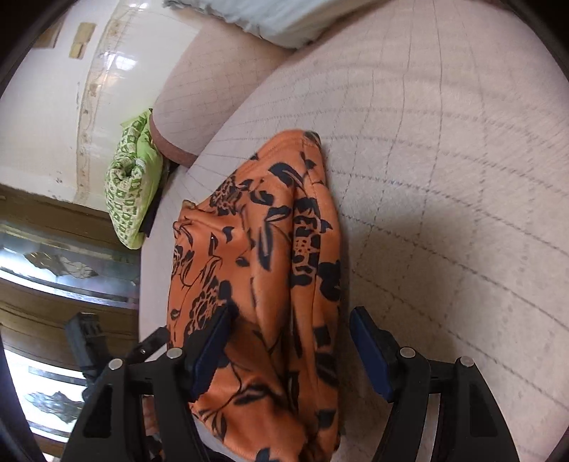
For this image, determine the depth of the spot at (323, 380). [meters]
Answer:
0.098 meters.
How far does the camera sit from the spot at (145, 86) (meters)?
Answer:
0.516 meters.
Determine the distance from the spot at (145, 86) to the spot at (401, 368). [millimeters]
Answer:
975 millimeters.
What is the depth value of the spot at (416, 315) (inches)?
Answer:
4.1 inches.
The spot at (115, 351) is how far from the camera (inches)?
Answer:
33.6 inches.
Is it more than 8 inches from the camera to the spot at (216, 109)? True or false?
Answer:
True.
